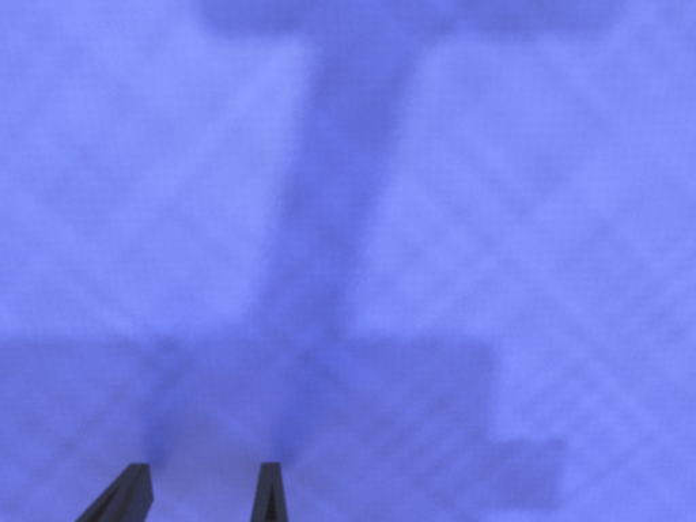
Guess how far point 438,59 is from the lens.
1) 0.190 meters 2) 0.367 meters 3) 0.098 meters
3)
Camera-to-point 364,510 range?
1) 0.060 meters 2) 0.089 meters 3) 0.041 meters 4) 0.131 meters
4)
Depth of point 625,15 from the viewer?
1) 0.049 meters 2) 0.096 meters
2)
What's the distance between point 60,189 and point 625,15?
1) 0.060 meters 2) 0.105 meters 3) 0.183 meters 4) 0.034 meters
2)
